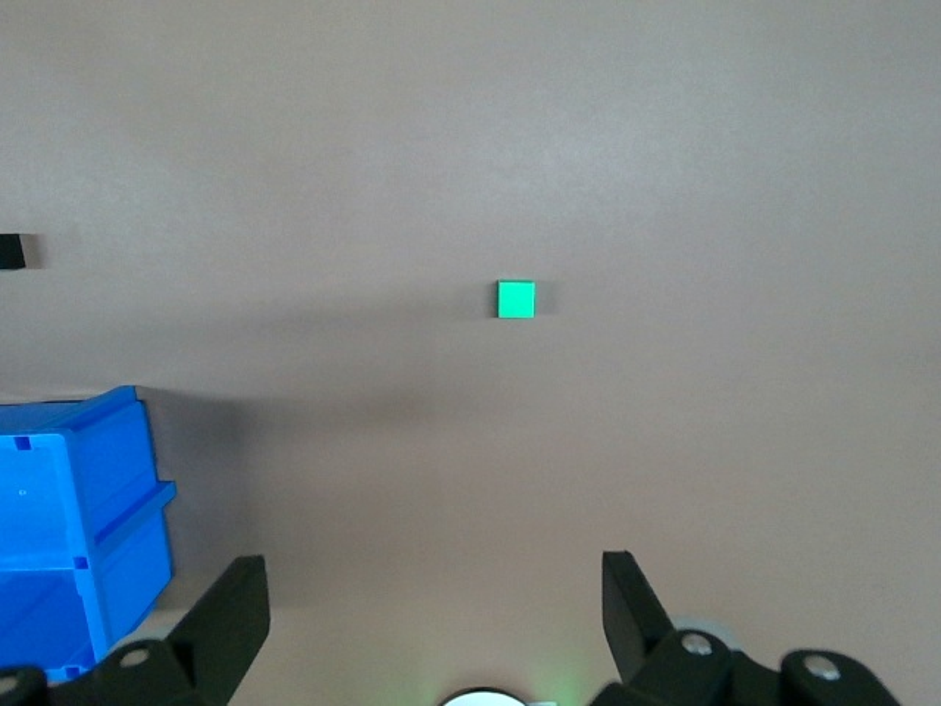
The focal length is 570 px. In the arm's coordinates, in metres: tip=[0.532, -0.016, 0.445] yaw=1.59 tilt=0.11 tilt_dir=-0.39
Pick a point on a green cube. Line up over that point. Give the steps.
Green cube: at (516, 300)
Spot straight below the gripper: (477, 321)
Offset right in the image ≈ 0.040 m
Offset up in the image ≈ 0.026 m
Image right, in the arm's axes = (cos(yaw), sin(yaw)) = (cos(1.59), sin(1.59)) = (-0.019, 1.000)
Image up, in the arm's axes = (-sin(yaw), cos(yaw)) = (-1.000, -0.019)
Move = offset right × image right + offset up × image up = 0.040 × (-0.019, 1.000) + 0.026 × (-1.000, -0.019) = (-0.027, 0.040) m
New position = tip + move = (0.532, -0.016) + (-0.027, 0.040) = (0.505, 0.024) m
Distance to move = √((-0.027)² + 0.040²) = 0.048 m
Lined up before the move (within 0.02 m)? 0.048 ≥ 0.02, so no
